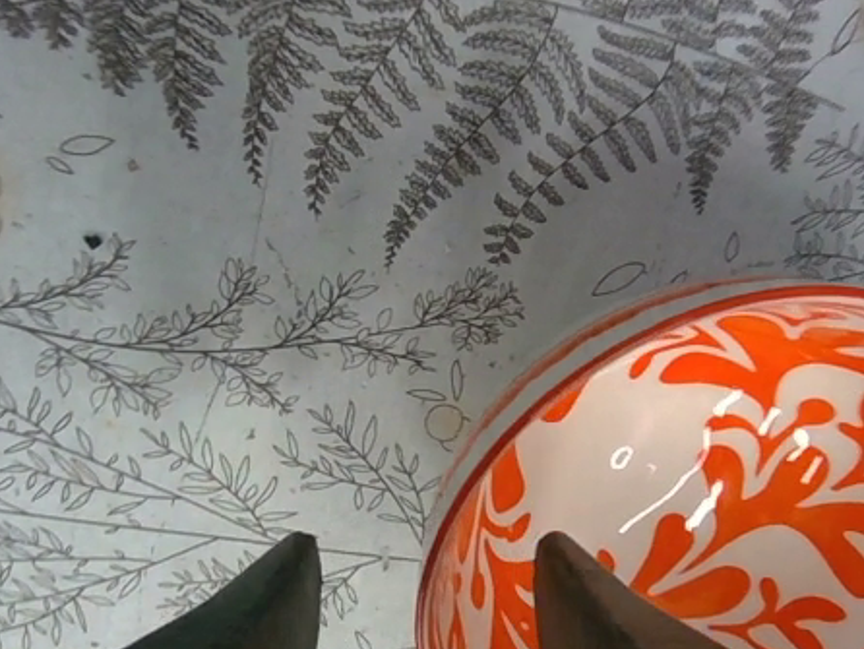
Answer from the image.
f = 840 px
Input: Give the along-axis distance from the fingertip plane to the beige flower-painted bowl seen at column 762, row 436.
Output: 4cm
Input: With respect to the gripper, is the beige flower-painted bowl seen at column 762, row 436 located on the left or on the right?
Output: Right
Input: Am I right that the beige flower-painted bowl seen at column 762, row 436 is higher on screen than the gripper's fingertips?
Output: Yes
